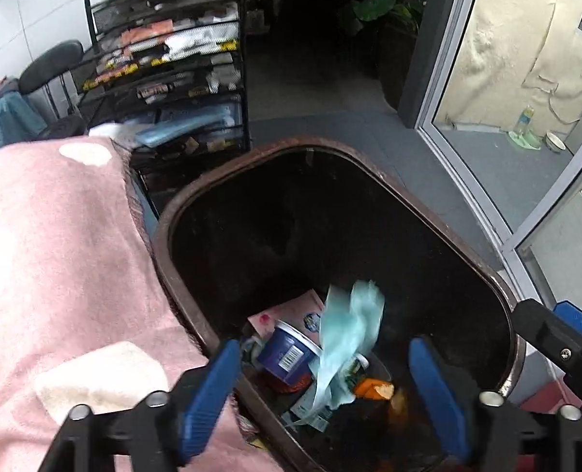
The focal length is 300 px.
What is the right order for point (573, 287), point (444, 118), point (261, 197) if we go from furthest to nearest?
point (444, 118) > point (573, 287) > point (261, 197)

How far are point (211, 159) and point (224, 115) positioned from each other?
108 mm

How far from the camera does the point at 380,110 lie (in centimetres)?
156.6

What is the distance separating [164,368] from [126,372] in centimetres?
1.8

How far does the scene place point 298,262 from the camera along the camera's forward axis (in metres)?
0.433

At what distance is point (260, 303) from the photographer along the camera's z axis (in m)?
0.475

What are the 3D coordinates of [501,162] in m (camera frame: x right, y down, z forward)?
(1.099, -0.424, 1.258)

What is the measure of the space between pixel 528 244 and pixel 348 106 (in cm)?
122.8

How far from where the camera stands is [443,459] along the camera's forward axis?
12.6 cm

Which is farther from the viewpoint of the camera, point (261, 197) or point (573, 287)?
point (573, 287)

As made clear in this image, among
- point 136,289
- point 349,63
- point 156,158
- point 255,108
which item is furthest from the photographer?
point 349,63

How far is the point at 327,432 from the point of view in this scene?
35.9cm

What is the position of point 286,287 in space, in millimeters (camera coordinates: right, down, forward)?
(-9, 86, 490)

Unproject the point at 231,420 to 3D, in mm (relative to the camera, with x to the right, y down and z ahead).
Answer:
(-28, 78, 108)

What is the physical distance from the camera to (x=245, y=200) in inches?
11.90

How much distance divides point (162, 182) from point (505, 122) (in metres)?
1.881

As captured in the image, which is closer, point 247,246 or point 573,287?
point 247,246

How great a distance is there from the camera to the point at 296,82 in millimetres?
1809

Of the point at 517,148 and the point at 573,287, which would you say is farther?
the point at 517,148

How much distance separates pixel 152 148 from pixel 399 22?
174.3 centimetres

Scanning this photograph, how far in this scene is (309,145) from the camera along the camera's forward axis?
293mm

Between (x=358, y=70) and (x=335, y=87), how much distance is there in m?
0.408

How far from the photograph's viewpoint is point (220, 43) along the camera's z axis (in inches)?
17.52
